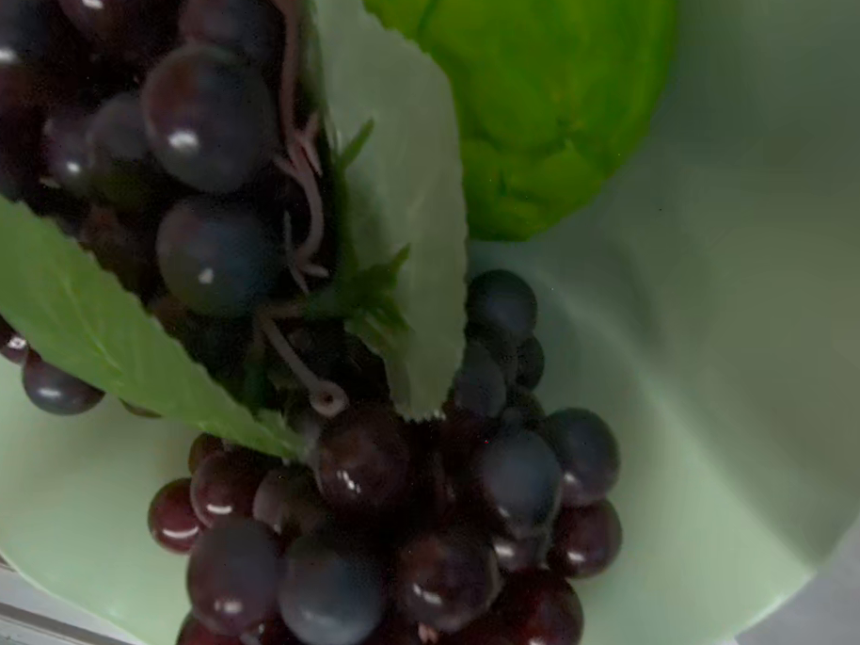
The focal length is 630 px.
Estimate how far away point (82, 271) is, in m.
0.086
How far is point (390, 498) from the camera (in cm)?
10.4
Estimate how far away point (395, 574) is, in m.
0.103
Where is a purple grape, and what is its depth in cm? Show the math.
Pixel: (337, 558)
Edges: (280, 580), (389, 601)
Size in pixels = √((389 − 280)² + (601 − 580)²) = 111 px
Actual size ≈ 1.8 cm
Depth = focal length × actual size / size in pixels = 630 × 1.8 / 111 = 10.2 cm
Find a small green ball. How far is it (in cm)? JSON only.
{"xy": [522, 22], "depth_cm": 9.2}
